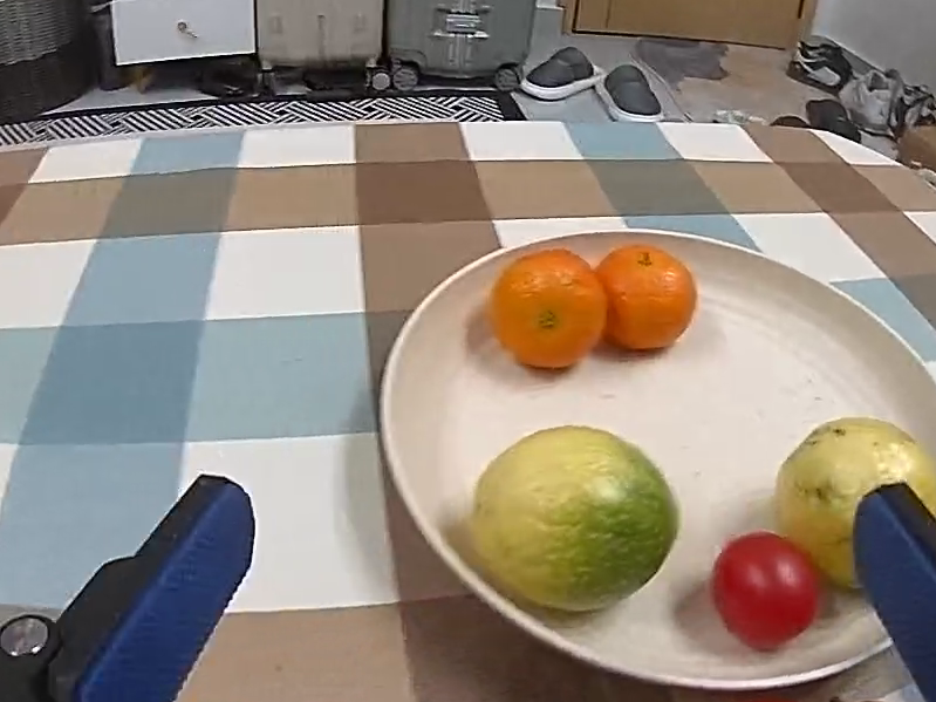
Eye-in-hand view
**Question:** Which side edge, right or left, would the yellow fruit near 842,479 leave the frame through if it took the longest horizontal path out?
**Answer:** Left.

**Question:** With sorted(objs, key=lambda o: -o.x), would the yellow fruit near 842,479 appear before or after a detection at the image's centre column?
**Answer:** Before.

